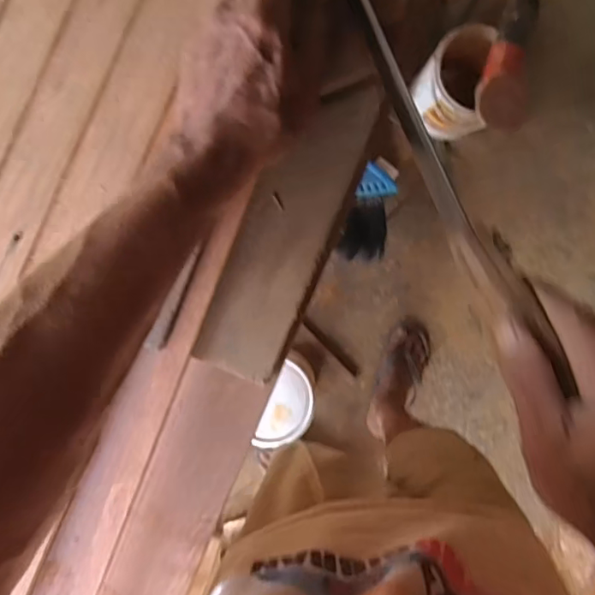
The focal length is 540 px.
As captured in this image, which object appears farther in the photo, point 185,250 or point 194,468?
point 194,468

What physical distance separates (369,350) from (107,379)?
3.401ft

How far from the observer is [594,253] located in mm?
1240

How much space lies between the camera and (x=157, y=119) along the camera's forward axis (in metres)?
0.406

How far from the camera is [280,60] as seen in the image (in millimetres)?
303

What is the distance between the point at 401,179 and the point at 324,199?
2.956 ft

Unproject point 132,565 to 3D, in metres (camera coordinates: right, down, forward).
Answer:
(-0.119, 0.192, 0.401)

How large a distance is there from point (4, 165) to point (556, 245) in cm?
116.8

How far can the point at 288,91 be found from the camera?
312 mm

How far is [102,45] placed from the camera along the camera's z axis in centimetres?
40.5

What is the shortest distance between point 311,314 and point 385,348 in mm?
187

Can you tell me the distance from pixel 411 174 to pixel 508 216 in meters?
0.250

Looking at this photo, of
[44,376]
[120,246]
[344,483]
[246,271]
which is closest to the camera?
[44,376]

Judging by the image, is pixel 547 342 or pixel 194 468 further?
pixel 194 468

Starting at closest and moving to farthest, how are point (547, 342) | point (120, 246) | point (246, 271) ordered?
point (120, 246), point (547, 342), point (246, 271)

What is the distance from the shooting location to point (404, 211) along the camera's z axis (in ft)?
4.068

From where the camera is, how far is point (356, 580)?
0.380m

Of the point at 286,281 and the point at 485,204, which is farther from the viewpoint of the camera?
the point at 485,204

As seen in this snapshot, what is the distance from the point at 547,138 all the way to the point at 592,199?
176mm

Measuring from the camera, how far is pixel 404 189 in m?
1.224

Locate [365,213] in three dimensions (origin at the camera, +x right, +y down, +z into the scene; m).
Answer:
(0.145, -0.178, 1.139)

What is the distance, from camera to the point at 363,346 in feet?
4.140

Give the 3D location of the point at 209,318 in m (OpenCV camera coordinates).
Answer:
(-0.060, 0.014, 0.370)
